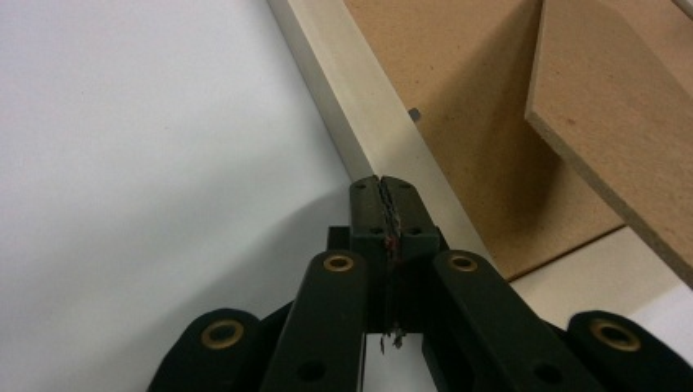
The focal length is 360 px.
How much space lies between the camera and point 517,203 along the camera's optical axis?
0.138 m

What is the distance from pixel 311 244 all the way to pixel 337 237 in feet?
0.105

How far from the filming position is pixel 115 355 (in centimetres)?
9.5

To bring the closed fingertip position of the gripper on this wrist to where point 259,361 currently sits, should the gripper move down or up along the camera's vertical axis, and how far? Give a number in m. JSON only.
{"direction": "down", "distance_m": 0.020}

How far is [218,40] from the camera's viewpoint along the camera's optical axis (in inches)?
5.88

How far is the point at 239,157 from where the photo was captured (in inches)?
5.00

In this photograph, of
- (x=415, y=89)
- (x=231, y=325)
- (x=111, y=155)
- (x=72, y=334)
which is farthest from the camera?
(x=415, y=89)

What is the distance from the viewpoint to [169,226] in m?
0.112

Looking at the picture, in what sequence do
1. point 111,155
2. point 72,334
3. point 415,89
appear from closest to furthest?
1. point 72,334
2. point 111,155
3. point 415,89

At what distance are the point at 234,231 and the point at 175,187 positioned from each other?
0.025 meters

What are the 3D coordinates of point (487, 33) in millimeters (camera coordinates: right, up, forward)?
(72, 83, 179)

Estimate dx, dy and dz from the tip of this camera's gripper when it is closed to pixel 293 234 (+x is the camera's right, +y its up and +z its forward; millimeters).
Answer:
(-27, -5, 5)

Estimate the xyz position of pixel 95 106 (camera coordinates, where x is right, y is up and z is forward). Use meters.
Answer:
(-0.089, 0.032, 0.125)

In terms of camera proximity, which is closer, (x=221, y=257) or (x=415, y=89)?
(x=221, y=257)

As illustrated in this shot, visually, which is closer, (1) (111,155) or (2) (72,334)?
(2) (72,334)

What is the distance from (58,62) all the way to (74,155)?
0.042m

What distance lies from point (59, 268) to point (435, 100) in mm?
147

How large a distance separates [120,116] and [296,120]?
0.063m

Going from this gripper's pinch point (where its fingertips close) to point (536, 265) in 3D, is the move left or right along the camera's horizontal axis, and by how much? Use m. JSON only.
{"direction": "right", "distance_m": 0.056}

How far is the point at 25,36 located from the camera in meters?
0.133

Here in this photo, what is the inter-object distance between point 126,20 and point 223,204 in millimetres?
94

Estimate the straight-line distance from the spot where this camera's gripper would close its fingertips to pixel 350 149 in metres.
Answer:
0.024

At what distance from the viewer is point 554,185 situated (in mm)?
150

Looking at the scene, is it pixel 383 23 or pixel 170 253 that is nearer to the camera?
pixel 170 253

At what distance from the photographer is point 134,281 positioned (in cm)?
10.3

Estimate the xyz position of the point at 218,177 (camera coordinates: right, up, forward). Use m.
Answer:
(-0.044, 0.007, 0.122)

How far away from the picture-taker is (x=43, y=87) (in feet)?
0.410
